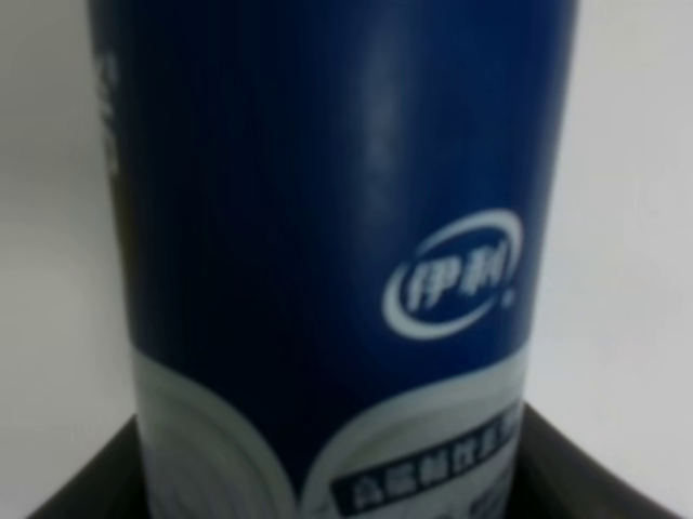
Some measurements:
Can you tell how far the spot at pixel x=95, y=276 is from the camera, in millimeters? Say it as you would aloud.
one hundred ninety-nine millimetres
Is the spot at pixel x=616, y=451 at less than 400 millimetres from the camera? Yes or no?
yes
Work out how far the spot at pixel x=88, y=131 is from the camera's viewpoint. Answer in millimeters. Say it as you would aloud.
one hundred ninety-four millimetres
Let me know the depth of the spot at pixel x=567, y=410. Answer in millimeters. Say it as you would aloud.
two hundred twenty-two millimetres
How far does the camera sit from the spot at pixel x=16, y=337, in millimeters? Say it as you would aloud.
one hundred ninety-nine millimetres
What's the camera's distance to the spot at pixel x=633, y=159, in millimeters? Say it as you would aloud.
two hundred thirteen millimetres
